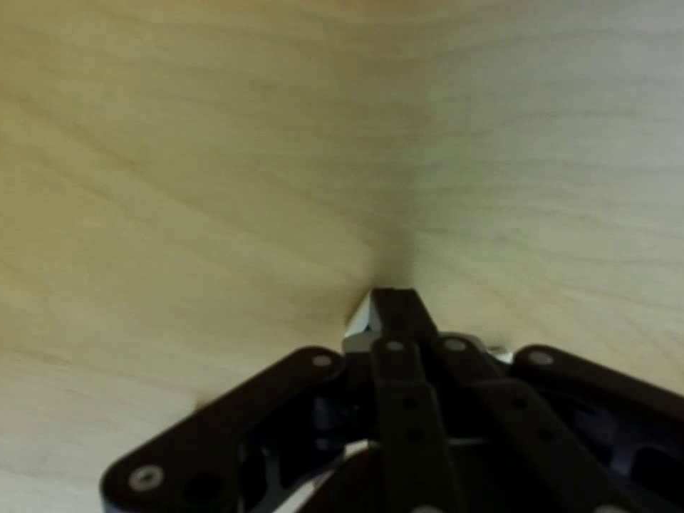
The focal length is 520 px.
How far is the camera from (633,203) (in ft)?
0.572

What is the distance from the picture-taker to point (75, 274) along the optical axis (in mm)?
157

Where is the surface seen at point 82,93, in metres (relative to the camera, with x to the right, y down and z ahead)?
(-0.070, -0.044, 0.136)

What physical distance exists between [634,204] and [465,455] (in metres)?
0.119

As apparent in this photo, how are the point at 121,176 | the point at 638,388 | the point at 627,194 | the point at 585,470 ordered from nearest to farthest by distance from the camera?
1. the point at 585,470
2. the point at 638,388
3. the point at 121,176
4. the point at 627,194

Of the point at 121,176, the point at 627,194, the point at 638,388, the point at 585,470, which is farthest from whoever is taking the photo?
the point at 627,194

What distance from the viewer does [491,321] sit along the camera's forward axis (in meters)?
0.186

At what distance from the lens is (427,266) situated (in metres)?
0.173

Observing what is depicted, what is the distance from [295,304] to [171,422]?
6.5cm

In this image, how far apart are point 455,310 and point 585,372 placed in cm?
6.5

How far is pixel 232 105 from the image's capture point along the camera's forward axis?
0.143 meters

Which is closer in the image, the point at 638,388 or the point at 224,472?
the point at 224,472

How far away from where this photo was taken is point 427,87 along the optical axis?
0.149 metres

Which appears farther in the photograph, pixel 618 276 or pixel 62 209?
pixel 618 276

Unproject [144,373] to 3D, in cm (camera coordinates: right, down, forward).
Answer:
(-6.8, 4.0, 17.5)

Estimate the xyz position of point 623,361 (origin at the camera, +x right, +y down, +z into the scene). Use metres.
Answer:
(0.104, 0.039, 0.202)

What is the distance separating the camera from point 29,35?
0.129 metres

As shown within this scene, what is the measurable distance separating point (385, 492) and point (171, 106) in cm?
11.3

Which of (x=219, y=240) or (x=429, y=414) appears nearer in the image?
(x=429, y=414)

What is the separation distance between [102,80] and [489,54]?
0.105m

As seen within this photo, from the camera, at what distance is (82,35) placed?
0.428 ft

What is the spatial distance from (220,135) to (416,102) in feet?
0.184

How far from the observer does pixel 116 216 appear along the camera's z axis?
0.151 metres
